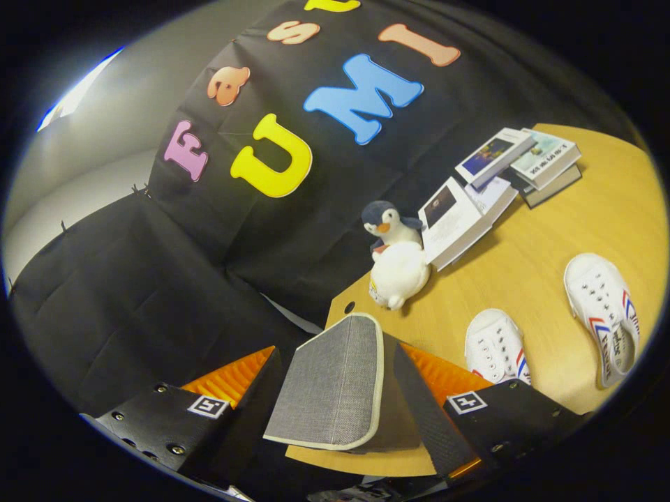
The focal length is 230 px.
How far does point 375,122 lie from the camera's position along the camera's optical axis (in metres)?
0.663

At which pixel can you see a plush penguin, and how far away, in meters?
(384, 217), 0.594 meters

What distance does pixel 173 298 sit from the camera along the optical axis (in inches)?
31.92

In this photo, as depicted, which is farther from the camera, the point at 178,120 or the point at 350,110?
the point at 178,120

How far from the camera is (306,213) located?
0.914 meters

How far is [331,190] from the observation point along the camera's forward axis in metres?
0.839

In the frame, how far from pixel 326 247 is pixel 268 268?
1.141 feet

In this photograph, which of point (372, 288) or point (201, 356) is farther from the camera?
point (201, 356)

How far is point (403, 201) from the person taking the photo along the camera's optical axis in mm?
798

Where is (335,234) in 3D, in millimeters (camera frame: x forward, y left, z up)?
(936, -1, 77)

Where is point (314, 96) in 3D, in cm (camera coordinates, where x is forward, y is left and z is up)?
(64.6, 7.5, 64.4)

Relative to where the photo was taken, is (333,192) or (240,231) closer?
(333,192)

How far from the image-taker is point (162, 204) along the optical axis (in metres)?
1.056

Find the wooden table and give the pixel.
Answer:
(546, 230)

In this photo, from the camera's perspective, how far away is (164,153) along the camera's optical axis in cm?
88.1

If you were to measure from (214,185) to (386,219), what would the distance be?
821 millimetres

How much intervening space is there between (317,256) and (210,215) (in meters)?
0.598

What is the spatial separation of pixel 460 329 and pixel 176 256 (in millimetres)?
1200

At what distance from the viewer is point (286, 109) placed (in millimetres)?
693
